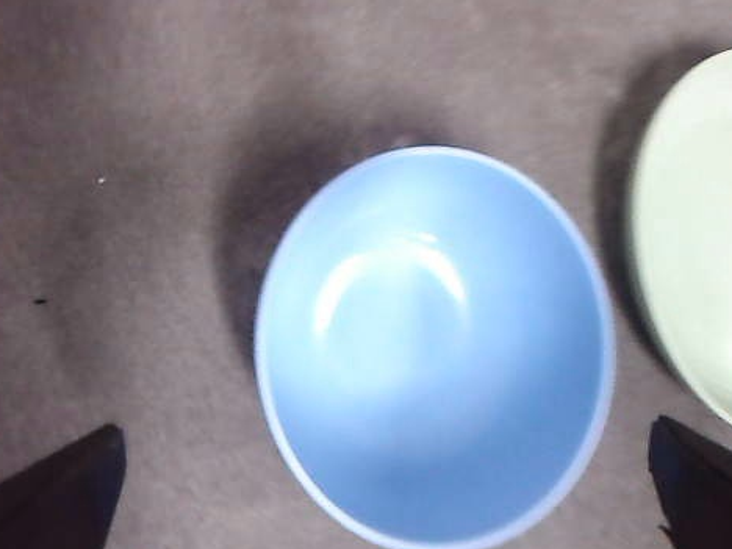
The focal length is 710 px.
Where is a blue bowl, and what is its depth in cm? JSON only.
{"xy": [435, 348], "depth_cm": 29.2}
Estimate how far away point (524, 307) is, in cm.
28.8
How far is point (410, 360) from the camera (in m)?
0.288
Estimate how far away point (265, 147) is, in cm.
28.1
